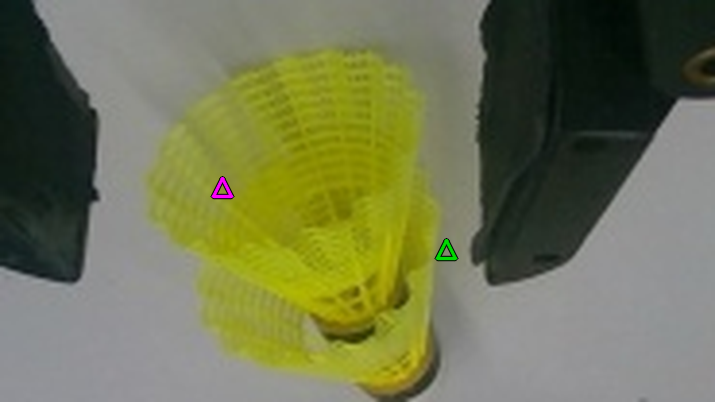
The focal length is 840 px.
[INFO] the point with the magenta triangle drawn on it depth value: 211 millimeters
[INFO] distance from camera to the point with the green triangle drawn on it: 237 millimeters
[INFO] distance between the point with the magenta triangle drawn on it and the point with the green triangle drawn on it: 66 millimeters
